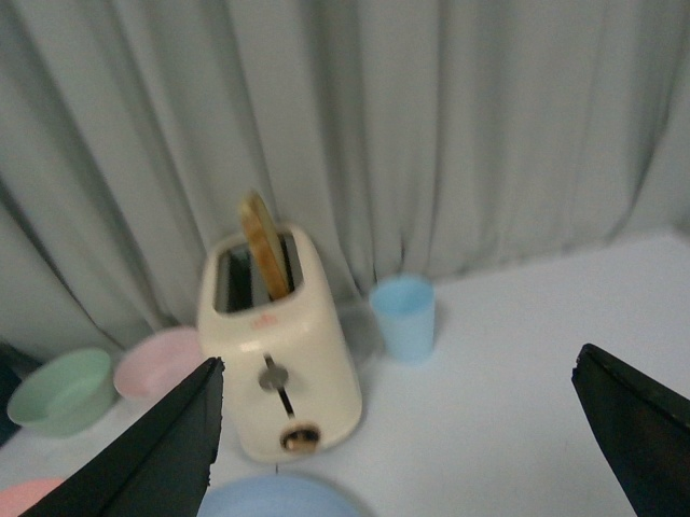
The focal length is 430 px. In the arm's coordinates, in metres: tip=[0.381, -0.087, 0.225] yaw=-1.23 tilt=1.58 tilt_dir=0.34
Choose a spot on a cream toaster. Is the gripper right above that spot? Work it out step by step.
Cream toaster: at (291, 387)
Going straight down, the gripper lands: below the image
Gap right in the image ≈ -0.094 m
Gap up in the image ≈ 0.198 m
Image right, in the arm's axes = (cos(yaw), sin(yaw)) = (cos(-1.23), sin(-1.23)) = (0.334, -0.942)
Image up, in the arm's axes = (-sin(yaw), cos(yaw)) = (0.942, 0.334)
Move = gap right × image right + gap up × image up = -0.094 × (0.334, -0.942) + 0.198 × (0.942, 0.334) = (0.155, 0.155) m
Goal = tip + move = (0.381, -0.087) + (0.155, 0.155) = (0.536, 0.068) m
Distance to move = √(0.155² + 0.155²) = 0.219 m
Lined up (within 0.02 m)? 0.219 ≥ 0.02, so no
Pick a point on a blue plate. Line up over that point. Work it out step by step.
Blue plate: at (264, 495)
Going straight down, the gripper lands: below the image
Gap right in the image ≈ -0.138 m
Gap up in the image ≈ 0.156 m
Image right, in the arm's axes = (cos(yaw), sin(yaw)) = (cos(-1.23), sin(-1.23)) = (0.334, -0.942)
Image up, in the arm's axes = (-sin(yaw), cos(yaw)) = (0.942, 0.334)
Move = gap right × image right + gap up × image up = -0.138 × (0.334, -0.942) + 0.156 × (0.942, 0.334) = (0.101, 0.182) m
Goal = tip + move = (0.381, -0.087) + (0.101, 0.182) = (0.482, 0.095) m
Distance to move = √(0.101² + 0.182²) = 0.208 m
Lined up before the move (within 0.02 m)? 0.208 ≥ 0.02, so no
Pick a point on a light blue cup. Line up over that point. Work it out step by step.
Light blue cup: at (401, 301)
Going straight down, the gripper lands: below the image
Gap right in the image ≈ 0.015 m
Gap up in the image ≈ 0.361 m
Image right, in the arm's axes = (cos(yaw), sin(yaw)) = (cos(-1.23), sin(-1.23)) = (0.334, -0.942)
Image up, in the arm's axes = (-sin(yaw), cos(yaw)) = (0.942, 0.334)
Move = gap right × image right + gap up × image up = 0.015 × (0.334, -0.942) + 0.361 × (0.942, 0.334) = (0.345, 0.106) m
Goal = tip + move = (0.381, -0.087) + (0.345, 0.106) = (0.726, 0.019) m
Distance to move = √(0.345² + 0.106²) = 0.361 m
Lined up before the move (within 0.02 m)? 0.361 ≥ 0.02, so no
